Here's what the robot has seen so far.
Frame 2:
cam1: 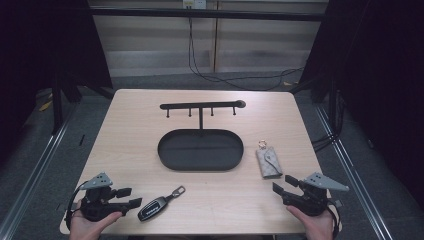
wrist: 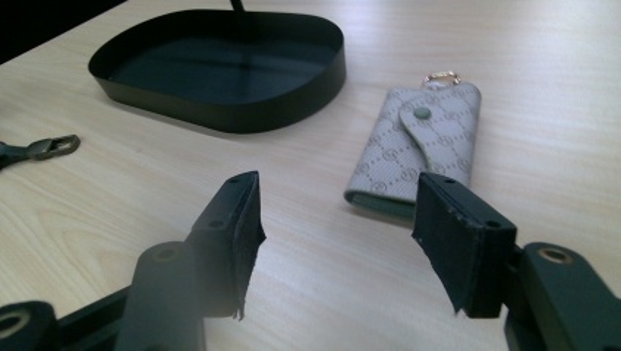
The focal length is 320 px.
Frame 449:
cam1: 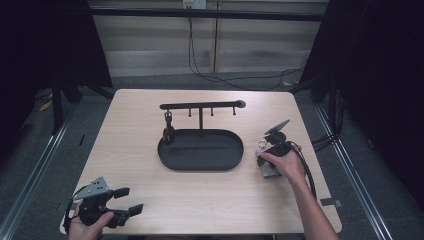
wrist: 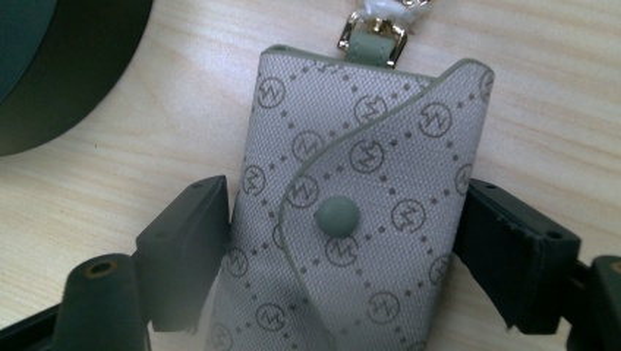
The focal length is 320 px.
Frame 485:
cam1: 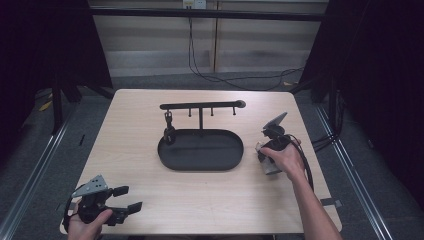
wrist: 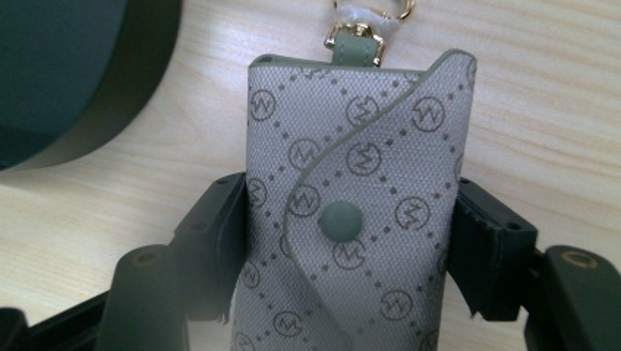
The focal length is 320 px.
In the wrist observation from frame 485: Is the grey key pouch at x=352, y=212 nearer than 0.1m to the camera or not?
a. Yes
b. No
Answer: a
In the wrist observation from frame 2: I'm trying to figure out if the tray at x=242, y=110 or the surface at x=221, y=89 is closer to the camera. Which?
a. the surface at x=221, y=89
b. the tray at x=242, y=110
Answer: b
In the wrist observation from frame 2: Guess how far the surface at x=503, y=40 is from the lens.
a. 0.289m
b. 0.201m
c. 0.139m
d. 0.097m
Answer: a
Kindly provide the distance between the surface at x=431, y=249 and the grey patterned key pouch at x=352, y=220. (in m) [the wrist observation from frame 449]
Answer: 0.022m
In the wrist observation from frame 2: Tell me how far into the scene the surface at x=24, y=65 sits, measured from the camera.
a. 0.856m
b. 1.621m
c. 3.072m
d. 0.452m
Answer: d
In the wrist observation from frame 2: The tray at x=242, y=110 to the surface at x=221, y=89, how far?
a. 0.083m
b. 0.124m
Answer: a
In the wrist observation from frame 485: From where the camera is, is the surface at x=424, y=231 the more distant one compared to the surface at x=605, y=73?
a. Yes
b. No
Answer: b
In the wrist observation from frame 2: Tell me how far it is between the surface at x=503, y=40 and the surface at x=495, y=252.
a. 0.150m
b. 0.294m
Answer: b
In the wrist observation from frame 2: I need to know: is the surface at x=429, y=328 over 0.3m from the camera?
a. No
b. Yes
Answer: a
